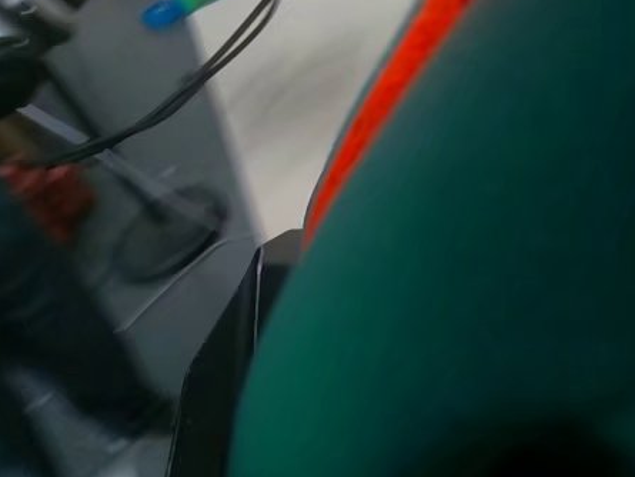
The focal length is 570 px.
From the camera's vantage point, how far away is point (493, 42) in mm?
64

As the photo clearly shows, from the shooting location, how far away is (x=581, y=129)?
6.2 cm

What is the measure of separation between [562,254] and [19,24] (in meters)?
0.340

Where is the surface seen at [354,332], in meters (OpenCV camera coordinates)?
(0.004, 0.010, 0.059)

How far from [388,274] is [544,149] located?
22mm

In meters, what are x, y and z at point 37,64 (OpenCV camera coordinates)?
(-0.165, -0.102, 0.318)

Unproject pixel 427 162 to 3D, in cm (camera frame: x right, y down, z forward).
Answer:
(1.2, -0.9, 6.3)

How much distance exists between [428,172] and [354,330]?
1.9cm

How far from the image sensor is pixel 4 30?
30.3cm

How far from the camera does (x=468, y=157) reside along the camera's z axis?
62 millimetres

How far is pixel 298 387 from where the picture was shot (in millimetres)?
60

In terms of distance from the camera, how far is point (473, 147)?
2.44 inches

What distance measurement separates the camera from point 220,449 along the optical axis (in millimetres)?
64

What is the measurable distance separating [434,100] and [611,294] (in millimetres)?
28

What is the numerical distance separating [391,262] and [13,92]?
327 mm

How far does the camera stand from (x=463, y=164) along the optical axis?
0.203ft

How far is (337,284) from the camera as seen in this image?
0.063m
